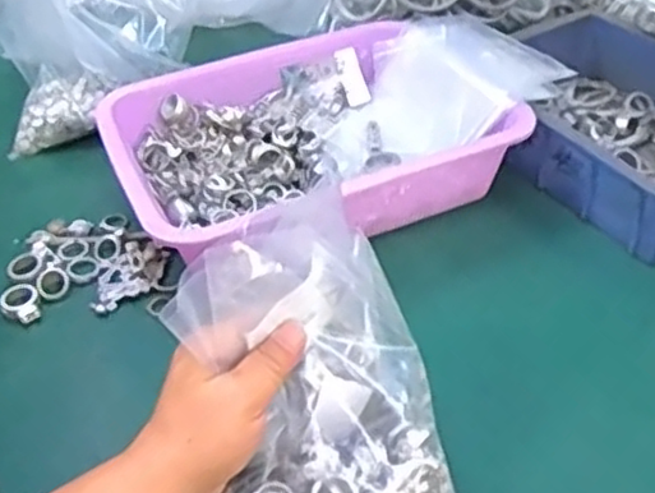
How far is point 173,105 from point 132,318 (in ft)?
0.619

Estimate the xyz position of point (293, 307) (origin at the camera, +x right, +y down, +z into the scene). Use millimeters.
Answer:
(-19, 30, 434)

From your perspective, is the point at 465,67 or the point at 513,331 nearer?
the point at 513,331

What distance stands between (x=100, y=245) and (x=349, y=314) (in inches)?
9.80

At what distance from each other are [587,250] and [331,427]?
0.877 ft

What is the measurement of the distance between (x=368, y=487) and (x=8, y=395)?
0.798ft

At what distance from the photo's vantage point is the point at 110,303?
57.2 centimetres

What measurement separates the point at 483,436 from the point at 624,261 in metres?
0.193

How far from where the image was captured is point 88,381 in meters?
0.520

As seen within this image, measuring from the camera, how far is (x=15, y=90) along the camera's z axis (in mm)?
805

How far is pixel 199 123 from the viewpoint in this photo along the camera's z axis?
2.187 ft

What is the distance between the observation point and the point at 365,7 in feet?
2.559

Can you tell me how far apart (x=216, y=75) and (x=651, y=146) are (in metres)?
0.374

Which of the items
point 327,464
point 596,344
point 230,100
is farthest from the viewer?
point 230,100

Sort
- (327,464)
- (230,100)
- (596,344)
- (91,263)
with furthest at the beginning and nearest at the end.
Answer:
(230,100)
(91,263)
(596,344)
(327,464)

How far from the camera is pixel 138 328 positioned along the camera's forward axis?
55.6cm

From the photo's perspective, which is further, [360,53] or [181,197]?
[360,53]

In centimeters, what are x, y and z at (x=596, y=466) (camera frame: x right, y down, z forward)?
(14.8, 11.8, 46.3)

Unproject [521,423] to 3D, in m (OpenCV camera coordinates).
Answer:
(0.113, 0.101, 0.488)

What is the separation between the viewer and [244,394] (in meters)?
0.411

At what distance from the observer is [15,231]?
633 millimetres

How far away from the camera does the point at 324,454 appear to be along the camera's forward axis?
1.444 ft

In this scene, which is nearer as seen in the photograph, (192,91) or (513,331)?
(513,331)
